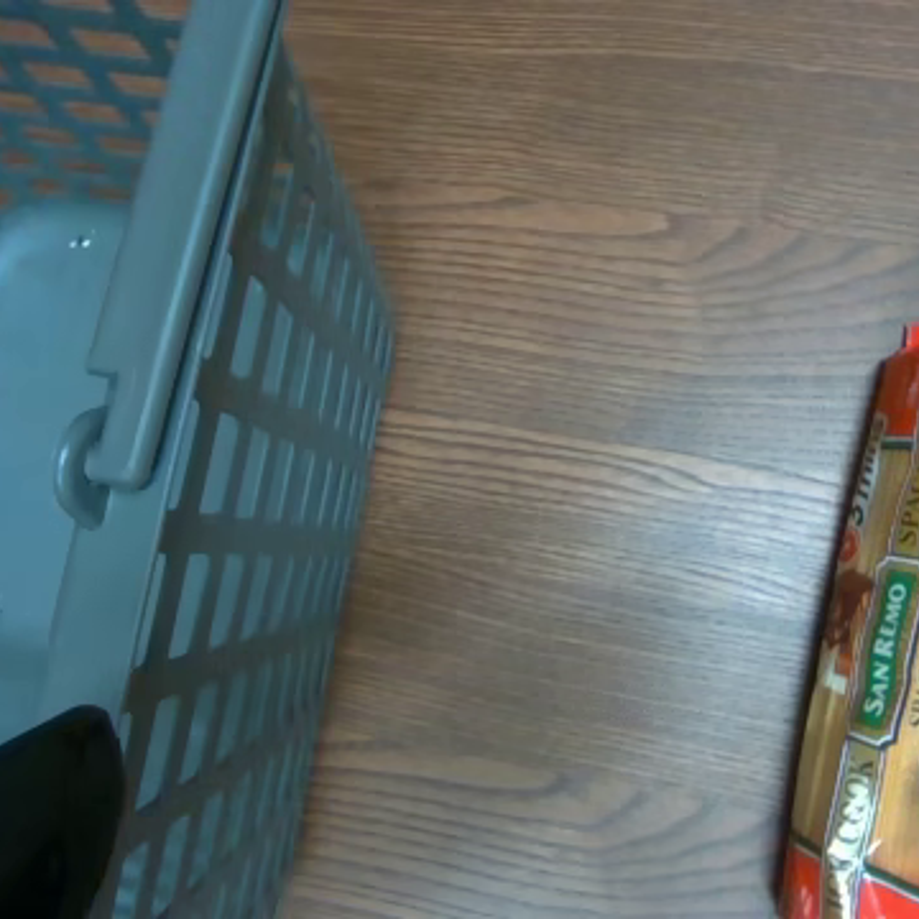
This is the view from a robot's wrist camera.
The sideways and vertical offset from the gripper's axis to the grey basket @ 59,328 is 26.1 centimetres to the left and 5.8 centimetres down.
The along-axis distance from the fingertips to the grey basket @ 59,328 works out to 35.9 centimetres.
